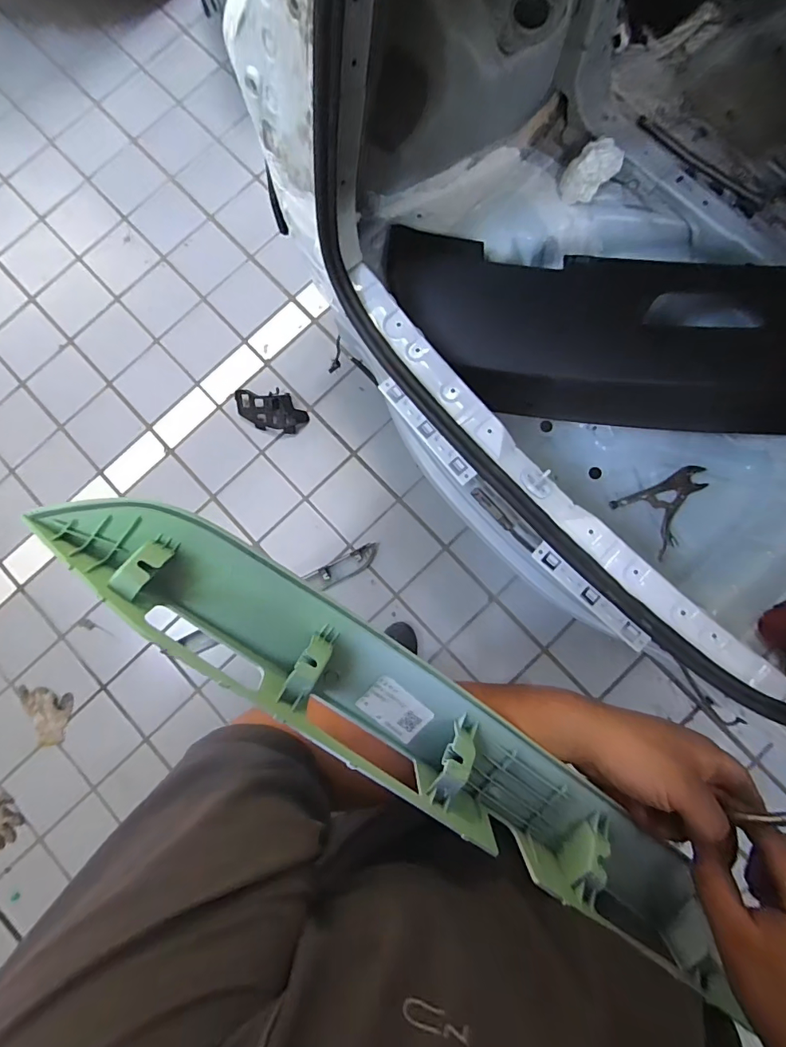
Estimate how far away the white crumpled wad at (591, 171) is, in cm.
96.5
